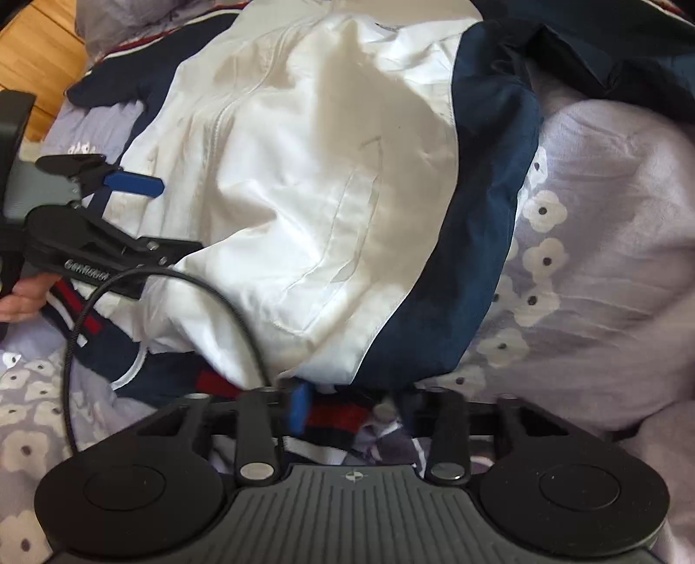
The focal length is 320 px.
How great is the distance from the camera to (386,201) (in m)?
0.19

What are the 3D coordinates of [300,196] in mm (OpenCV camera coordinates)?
(-34, -65, 205)

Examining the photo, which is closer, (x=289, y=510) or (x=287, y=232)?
(x=289, y=510)

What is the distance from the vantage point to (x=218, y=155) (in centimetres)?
24.6

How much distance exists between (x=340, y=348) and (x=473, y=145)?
138mm

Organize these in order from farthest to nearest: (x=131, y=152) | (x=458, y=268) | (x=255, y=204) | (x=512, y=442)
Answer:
(x=131, y=152) → (x=255, y=204) → (x=458, y=268) → (x=512, y=442)

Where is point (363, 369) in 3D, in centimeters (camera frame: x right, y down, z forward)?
(0.5, 3.6, 15.6)

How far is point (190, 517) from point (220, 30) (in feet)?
1.77

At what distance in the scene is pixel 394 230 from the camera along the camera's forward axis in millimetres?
182

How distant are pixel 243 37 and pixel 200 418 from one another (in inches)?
17.63

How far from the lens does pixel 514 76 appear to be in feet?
0.56

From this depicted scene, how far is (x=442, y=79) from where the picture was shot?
0.596ft

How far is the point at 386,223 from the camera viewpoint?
0.19 metres

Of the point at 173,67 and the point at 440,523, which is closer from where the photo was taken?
the point at 440,523

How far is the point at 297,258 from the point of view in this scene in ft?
0.63

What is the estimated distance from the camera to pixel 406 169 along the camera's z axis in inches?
7.27

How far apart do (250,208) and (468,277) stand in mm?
148

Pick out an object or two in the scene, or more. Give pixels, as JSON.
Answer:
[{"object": "bedspread", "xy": [608, 260]}]
